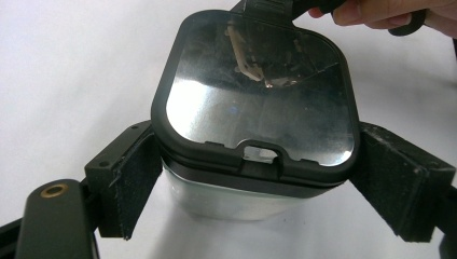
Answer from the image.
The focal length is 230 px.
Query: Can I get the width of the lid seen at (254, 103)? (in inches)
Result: About 2.8 inches.
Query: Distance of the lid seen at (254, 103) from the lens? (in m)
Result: It's roughly 0.081 meters from the lens.
